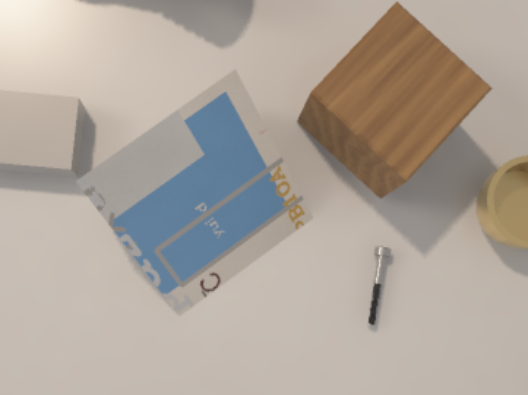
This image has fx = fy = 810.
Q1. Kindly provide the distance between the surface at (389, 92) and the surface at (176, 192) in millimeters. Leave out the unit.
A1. 71

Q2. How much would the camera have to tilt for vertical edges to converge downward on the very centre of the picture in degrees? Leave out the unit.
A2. 9

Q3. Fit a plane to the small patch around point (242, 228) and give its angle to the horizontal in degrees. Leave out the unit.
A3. 43

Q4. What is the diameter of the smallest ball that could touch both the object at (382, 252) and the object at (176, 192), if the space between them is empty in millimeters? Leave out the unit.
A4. 23

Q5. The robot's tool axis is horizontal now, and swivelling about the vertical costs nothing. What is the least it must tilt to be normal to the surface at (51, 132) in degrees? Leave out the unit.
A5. 90

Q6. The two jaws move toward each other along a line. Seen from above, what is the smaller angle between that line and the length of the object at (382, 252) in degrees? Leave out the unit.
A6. 82

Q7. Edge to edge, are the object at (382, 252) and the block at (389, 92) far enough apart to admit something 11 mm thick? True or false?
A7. True.

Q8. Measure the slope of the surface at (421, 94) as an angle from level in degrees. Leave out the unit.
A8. 0

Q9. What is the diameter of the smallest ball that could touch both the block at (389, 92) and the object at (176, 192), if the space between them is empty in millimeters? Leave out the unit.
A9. 15

